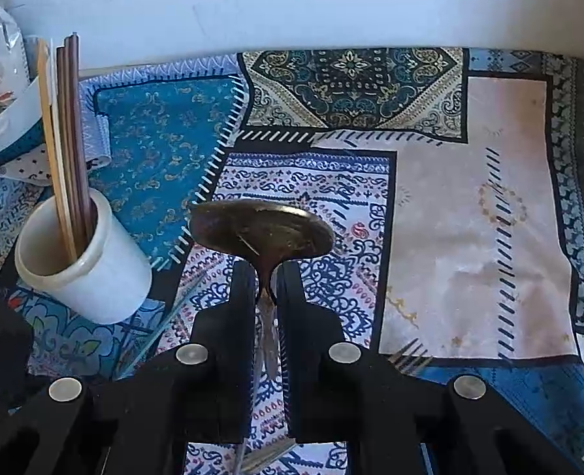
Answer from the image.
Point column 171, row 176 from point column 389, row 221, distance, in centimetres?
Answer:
About 23 cm.
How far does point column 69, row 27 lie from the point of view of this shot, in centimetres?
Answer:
Maybe 42 cm.
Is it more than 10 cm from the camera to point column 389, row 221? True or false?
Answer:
true
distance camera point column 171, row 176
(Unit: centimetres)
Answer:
About 41 cm from the camera.
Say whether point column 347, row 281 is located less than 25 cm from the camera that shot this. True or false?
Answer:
false
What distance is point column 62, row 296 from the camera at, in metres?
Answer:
0.27 m from the camera.
